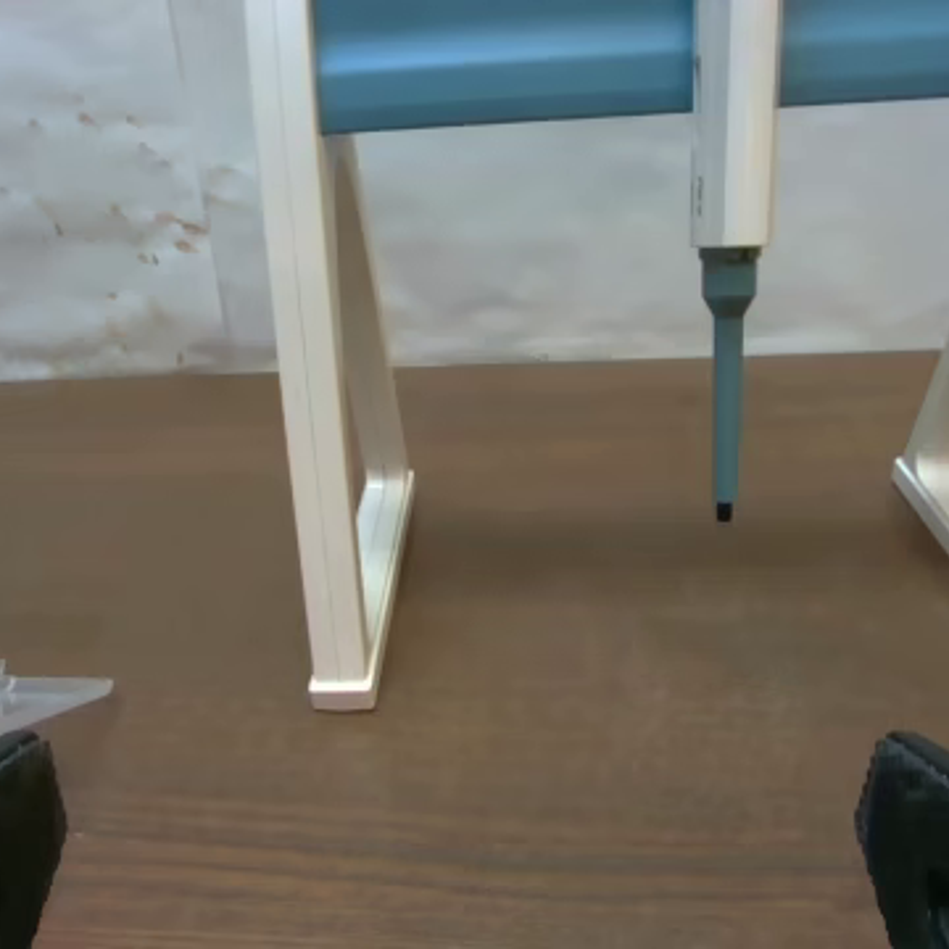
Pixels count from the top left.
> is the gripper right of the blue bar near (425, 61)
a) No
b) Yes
b
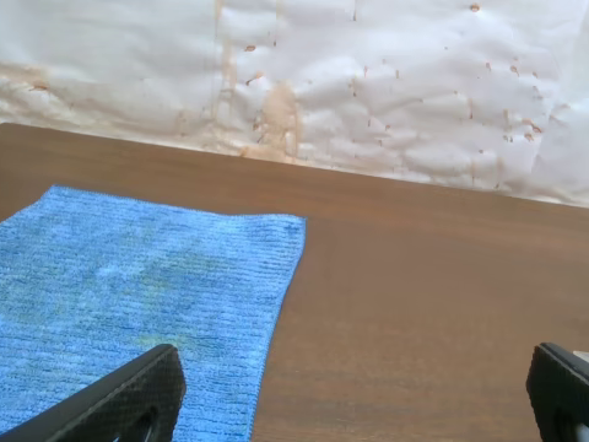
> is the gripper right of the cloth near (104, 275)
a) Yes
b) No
a
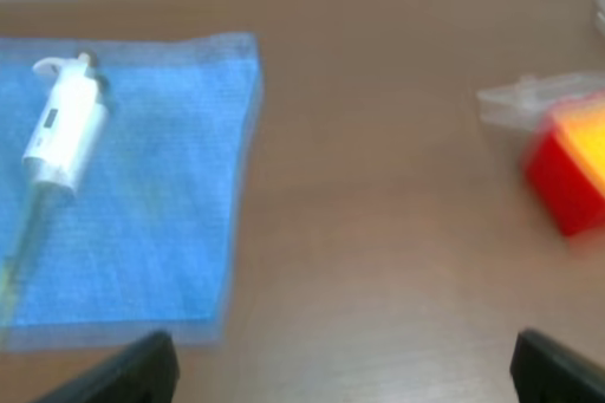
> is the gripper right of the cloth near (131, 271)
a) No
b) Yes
b
